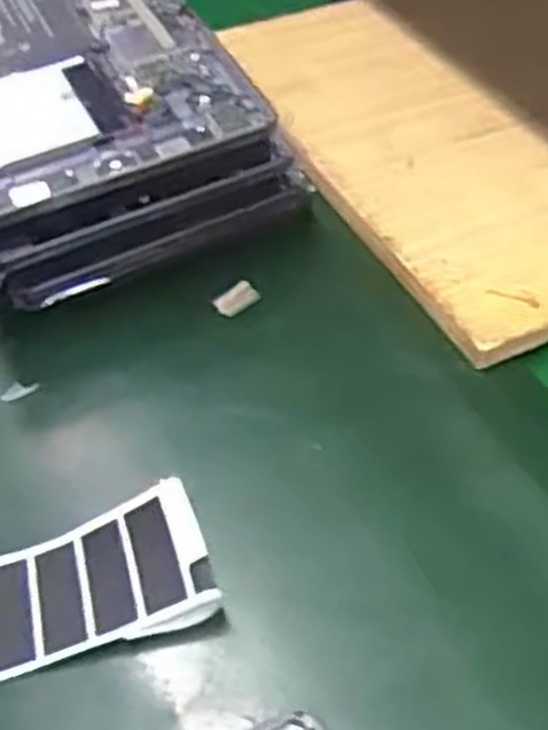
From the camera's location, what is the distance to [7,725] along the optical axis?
344 mm

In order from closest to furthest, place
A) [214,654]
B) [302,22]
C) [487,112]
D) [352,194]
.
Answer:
[214,654] < [352,194] < [487,112] < [302,22]

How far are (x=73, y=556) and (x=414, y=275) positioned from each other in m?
0.224

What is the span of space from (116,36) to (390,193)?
181 mm

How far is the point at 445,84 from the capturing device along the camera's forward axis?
23.61 inches

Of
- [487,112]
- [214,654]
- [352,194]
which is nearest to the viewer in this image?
[214,654]

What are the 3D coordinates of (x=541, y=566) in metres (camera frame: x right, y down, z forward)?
(0.112, 0.084, 0.365)

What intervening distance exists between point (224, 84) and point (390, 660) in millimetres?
305

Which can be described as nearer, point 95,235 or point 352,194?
point 95,235

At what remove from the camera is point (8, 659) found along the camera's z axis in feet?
1.175

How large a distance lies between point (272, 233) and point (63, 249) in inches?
4.64

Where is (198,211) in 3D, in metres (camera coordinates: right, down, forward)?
(-0.039, -0.081, 0.477)

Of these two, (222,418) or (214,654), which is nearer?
(214,654)

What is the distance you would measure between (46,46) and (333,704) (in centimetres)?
38.7

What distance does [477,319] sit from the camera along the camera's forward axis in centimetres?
44.9

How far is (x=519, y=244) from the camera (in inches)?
19.10

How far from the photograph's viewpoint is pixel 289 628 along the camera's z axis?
365 millimetres

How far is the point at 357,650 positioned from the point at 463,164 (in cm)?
31.2

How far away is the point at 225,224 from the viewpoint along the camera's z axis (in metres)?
0.490

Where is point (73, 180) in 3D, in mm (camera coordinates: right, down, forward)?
(-96, -89, 437)

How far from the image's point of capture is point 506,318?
0.446 metres

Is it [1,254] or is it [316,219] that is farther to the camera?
[316,219]

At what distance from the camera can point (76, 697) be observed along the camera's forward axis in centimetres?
35.2
